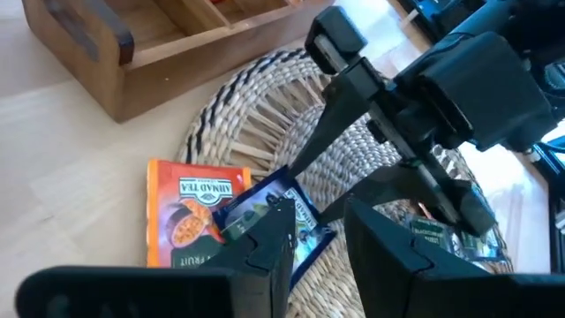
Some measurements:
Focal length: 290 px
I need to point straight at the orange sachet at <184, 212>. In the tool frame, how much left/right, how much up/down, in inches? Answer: To center the orange sachet at <184, 212> on the tool axis, the gripper moves 2.6 in to the left and 1.1 in down.
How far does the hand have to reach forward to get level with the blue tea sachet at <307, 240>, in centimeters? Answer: I'd say 7.3 cm.
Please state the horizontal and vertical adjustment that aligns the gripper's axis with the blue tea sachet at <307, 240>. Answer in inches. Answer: The sideways and vertical offset from the gripper's axis to the blue tea sachet at <307, 240> is 0.2 in to the right and 2.5 in down.
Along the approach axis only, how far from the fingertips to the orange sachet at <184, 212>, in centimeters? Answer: Roughly 4.6 cm ahead of the tips.
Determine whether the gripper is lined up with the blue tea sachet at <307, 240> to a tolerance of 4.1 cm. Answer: No
